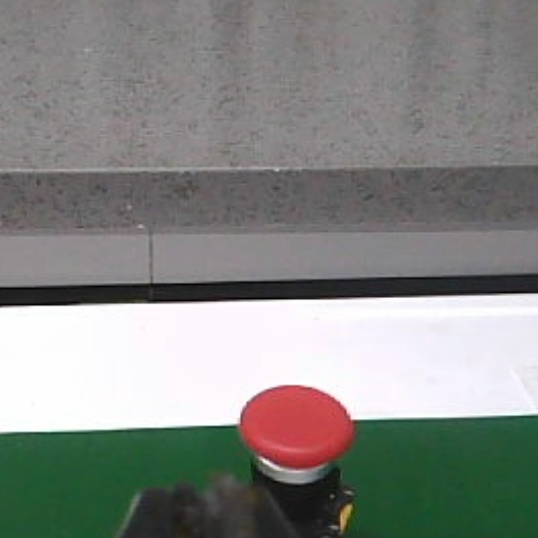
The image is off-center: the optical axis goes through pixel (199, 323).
Input: In the camera's frame, with x right, y down, z forward, what is the (x, y, z) position of the red button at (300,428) in cm?
Output: 3.4, 3.6, 33.7
